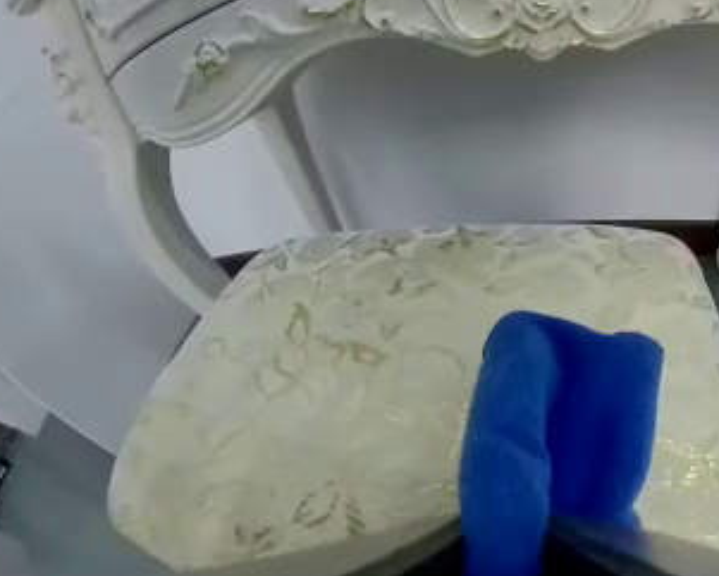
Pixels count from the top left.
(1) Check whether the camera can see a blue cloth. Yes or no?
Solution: Yes.
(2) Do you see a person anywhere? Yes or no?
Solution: No.
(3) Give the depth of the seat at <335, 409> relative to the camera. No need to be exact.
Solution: 6 inches.
